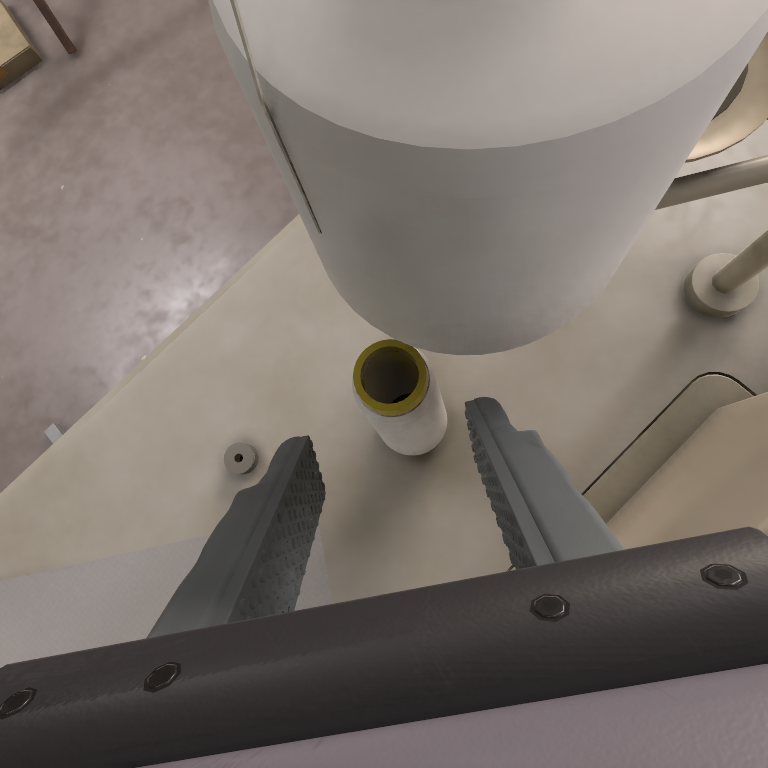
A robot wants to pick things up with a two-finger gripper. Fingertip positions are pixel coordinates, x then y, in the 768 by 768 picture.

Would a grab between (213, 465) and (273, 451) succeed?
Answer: Yes

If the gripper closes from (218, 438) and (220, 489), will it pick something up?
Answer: No

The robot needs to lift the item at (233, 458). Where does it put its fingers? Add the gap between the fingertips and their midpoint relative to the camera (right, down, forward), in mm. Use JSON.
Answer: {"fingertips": [[235, 490], [250, 428]], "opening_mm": 43, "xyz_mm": [-96, 51, 352]}

